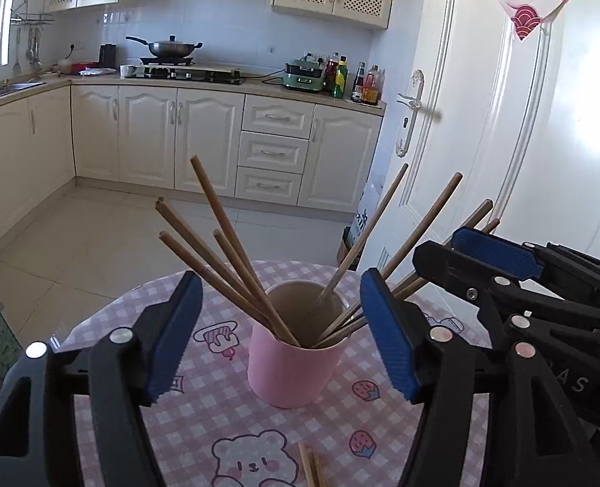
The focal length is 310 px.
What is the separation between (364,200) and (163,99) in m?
1.249

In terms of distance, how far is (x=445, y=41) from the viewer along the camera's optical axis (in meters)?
0.571

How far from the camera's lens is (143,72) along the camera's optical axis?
61.34 inches

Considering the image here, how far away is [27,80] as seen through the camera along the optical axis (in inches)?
50.70

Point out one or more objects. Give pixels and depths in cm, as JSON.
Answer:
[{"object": "pink cup", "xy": [293, 368], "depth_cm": 22.9}, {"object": "worktop", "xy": [179, 433], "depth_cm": 22.5}]

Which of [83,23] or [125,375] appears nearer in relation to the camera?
[125,375]

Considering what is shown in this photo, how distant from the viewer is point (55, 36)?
145.4cm

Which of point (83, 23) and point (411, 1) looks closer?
point (411, 1)

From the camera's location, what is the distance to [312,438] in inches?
9.83

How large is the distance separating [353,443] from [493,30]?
2.333 ft

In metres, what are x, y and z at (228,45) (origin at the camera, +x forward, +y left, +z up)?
(1.790, 0.492, 1.363)

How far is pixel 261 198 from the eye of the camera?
1925 mm

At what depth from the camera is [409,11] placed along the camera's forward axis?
125.6 centimetres

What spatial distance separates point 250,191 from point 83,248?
1.056 m

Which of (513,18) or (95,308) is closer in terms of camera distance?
(513,18)

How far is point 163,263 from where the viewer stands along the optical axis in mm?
1387

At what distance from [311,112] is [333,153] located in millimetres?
279

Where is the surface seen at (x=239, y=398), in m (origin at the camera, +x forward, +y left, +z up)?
(0.273, 0.056, -0.154)
